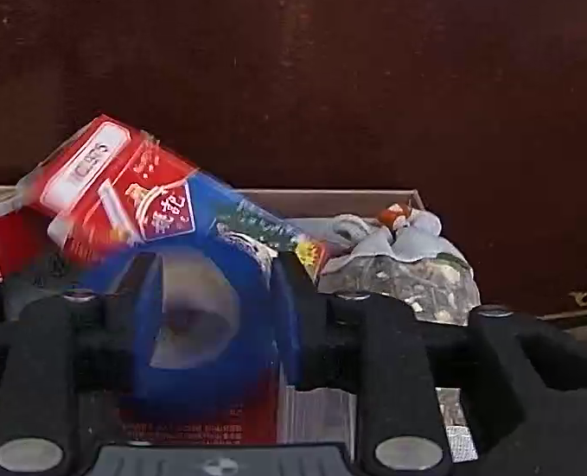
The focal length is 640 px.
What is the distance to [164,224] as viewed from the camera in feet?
0.73

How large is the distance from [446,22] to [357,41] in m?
0.04

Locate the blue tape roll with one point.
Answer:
(194, 331)

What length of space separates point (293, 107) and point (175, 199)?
0.09 metres

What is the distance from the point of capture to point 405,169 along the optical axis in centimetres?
31.8

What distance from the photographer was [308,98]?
28.7 cm

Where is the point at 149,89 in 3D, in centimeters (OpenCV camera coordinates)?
(-6.3, -6.5, 27.4)

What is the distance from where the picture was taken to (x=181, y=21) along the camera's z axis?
258mm

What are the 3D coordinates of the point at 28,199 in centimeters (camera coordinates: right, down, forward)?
(-8.7, -1.1, 20.2)

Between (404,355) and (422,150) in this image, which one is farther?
(422,150)

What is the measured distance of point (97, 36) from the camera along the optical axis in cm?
25.7

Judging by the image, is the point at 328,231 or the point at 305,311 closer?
the point at 305,311

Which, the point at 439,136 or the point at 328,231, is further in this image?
the point at 439,136

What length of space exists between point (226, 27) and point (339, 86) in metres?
0.06

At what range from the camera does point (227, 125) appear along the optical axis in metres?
0.29

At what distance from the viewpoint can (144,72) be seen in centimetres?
26.9

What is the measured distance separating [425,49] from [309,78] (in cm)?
5.5

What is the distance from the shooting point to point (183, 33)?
0.857 ft
